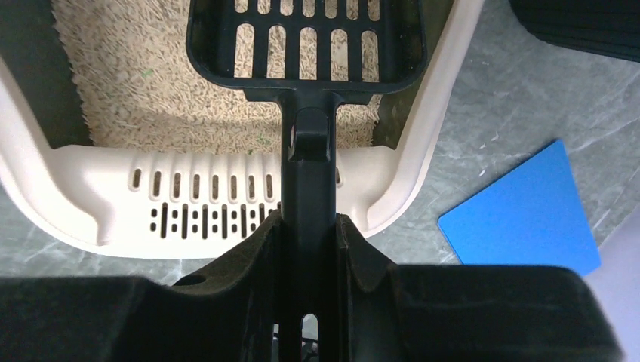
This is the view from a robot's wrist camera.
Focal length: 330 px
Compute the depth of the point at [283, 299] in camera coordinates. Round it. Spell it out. twelve centimetres
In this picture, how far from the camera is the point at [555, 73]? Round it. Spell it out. thirty-two centimetres
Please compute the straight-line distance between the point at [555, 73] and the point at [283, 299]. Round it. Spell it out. thirty-five centimetres
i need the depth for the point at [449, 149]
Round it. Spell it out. thirty-three centimetres
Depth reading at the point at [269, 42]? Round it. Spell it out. sixteen centimetres
